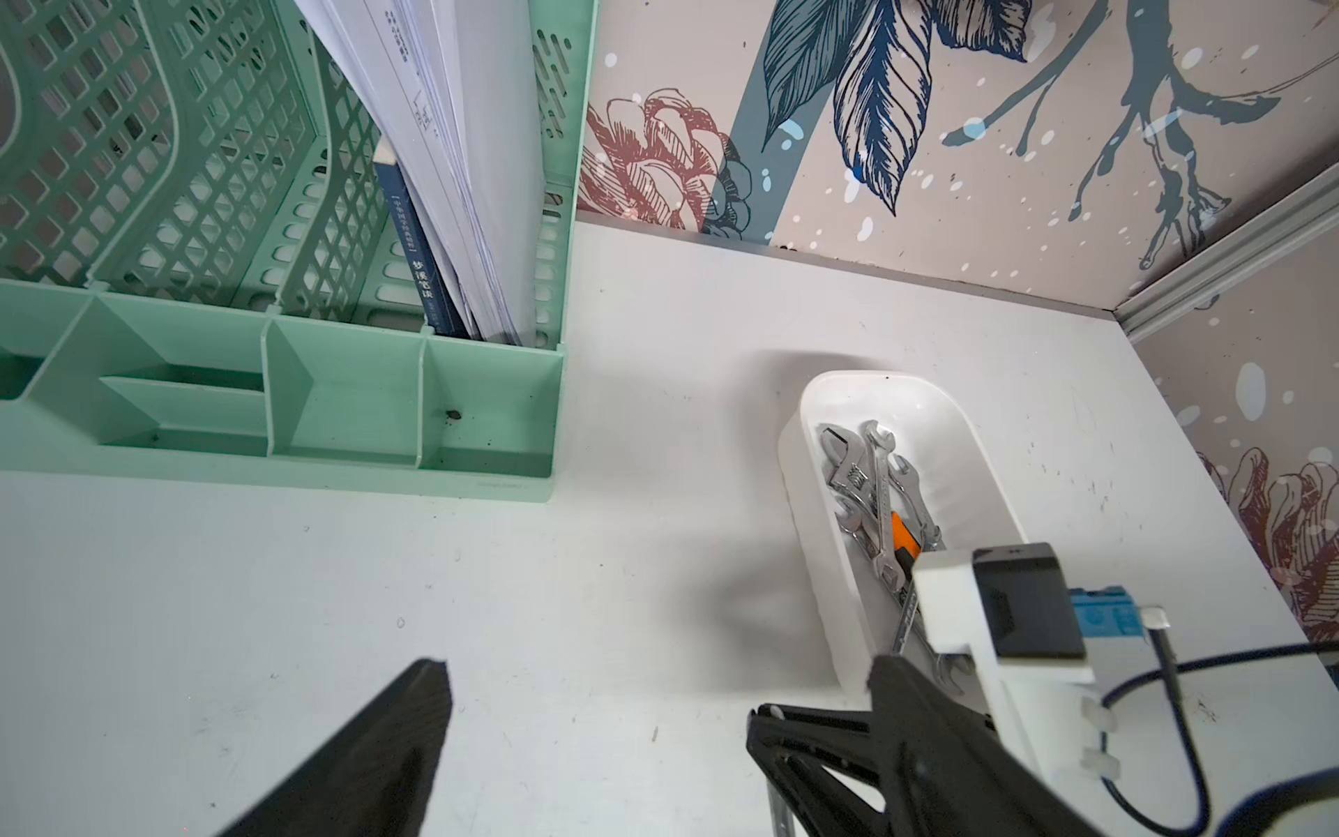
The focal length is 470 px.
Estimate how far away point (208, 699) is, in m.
0.252
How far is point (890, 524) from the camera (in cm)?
39.4
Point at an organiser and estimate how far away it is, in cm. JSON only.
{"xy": [220, 344], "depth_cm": 28.1}
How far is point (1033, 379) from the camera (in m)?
0.552
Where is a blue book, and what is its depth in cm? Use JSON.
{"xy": [439, 309], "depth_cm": 27.9}
